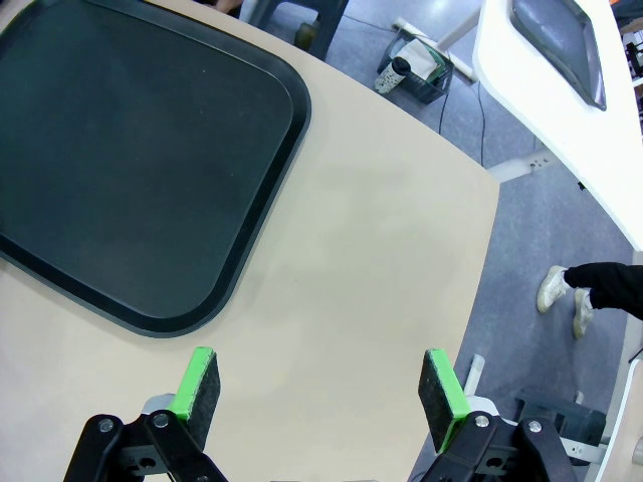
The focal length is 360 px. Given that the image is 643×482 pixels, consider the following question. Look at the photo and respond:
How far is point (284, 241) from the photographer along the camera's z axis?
30.4 cm

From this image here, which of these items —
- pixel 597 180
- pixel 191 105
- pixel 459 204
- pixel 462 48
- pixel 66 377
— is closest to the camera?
pixel 66 377

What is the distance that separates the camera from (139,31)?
27.1cm

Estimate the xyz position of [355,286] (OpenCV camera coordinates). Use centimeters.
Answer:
(2.9, 3.3, 32.1)

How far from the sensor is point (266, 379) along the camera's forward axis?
0.285 meters

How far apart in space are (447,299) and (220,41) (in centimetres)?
34.0

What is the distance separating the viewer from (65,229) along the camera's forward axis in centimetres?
23.8

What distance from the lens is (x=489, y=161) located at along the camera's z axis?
5.241 feet

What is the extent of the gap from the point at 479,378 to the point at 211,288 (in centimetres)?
143.2

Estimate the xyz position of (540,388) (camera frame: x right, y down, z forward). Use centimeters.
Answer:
(112.1, 71.4, 153.9)

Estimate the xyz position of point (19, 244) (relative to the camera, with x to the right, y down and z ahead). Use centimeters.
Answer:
(-24.7, -0.4, 22.1)

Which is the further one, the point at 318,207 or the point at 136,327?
the point at 318,207

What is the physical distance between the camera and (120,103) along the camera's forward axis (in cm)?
26.2

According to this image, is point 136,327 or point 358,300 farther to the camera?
point 358,300

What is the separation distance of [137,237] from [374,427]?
0.269 metres

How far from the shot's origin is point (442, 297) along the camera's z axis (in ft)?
1.158

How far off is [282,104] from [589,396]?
245.7cm

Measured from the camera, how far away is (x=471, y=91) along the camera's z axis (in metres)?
1.614

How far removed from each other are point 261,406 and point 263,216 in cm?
15.7

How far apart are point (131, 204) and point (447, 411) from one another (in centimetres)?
26.3

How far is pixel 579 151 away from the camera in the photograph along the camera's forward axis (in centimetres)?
49.4

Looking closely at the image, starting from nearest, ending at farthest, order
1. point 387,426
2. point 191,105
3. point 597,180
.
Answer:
1. point 191,105
2. point 387,426
3. point 597,180

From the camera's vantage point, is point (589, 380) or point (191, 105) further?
point (589, 380)
